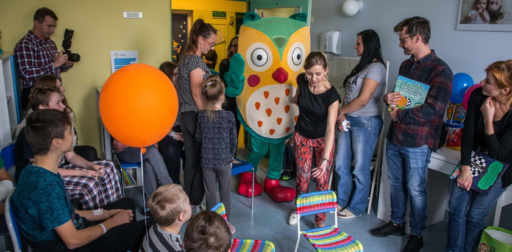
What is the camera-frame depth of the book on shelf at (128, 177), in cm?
349.6
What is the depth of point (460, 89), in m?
2.623
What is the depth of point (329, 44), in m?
3.855
